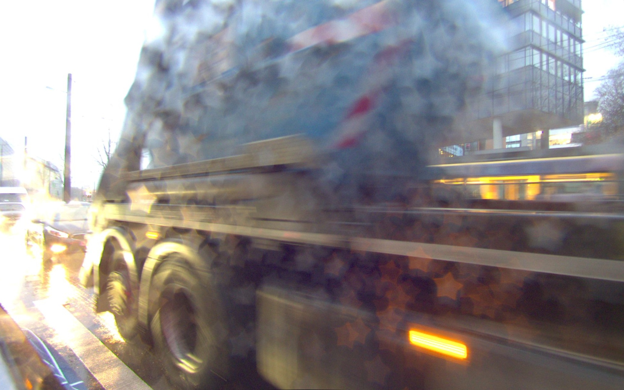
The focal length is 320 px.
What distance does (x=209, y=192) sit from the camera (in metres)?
2.06

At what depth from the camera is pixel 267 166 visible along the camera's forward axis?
2.00m

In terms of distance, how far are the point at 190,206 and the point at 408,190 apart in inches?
87.0

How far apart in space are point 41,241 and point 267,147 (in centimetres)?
898

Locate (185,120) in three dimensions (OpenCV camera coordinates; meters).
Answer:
(-1.12, -0.66, 3.00)

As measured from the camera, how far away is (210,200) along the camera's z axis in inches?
98.5

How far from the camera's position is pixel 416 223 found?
11.3 feet

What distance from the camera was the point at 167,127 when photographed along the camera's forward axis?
3.25 metres

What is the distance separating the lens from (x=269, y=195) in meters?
1.78

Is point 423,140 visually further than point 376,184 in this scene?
Yes

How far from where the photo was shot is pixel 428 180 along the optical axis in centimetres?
336

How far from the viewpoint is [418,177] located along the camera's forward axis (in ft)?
11.6

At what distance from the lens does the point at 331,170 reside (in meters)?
2.44

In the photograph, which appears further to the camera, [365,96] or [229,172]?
[229,172]

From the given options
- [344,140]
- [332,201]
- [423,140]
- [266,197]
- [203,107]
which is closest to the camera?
[266,197]

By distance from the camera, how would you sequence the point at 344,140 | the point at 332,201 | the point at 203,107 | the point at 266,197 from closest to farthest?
the point at 266,197 < the point at 344,140 < the point at 332,201 < the point at 203,107

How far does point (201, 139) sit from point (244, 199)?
1.21m

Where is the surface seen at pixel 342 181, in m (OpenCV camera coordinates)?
(0.29, -0.10, 2.71)

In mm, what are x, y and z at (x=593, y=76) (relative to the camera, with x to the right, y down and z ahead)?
(2297, -912, 2597)

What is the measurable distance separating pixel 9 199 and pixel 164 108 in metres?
29.4

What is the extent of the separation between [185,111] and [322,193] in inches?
60.4

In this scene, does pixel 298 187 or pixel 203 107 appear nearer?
pixel 298 187

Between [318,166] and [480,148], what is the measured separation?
3.39 ft
